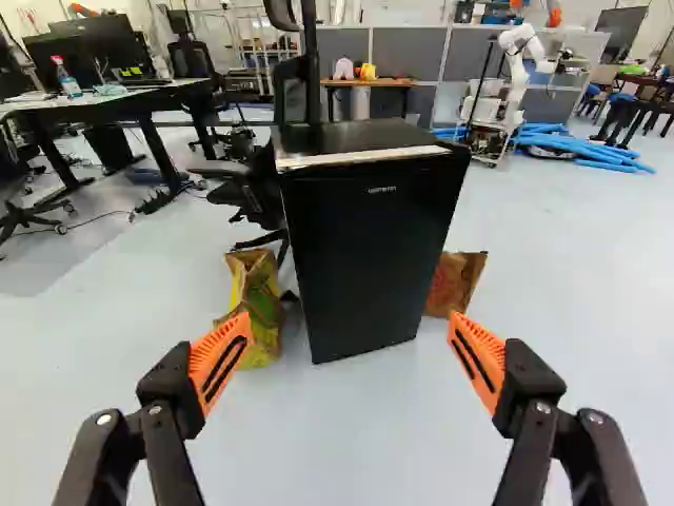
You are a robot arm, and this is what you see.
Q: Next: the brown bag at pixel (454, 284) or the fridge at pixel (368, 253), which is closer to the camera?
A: The fridge is closer.
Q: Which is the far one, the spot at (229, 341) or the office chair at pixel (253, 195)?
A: The office chair at pixel (253, 195) is deeper.
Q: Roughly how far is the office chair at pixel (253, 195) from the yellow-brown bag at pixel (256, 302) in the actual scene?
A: Best guess: 43.7 cm.
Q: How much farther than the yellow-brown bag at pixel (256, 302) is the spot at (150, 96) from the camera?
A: Depth difference is 49.6 cm.
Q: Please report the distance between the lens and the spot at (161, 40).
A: About 543.2 cm from the camera.
